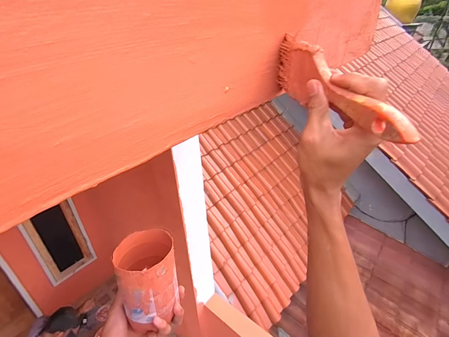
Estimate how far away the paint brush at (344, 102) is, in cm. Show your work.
Opposite edges: (284, 37), (416, 143)
Physical size across the line of sight: about 16.8 cm
Size in the image = sqrt((416 - 284)^2 + (143 - 37)^2) = 169 px
Focal length: about 260 px
Distance from the camera = focal length * physical size / size in the image = 260 * 16.8 / 169 = 25.8 cm
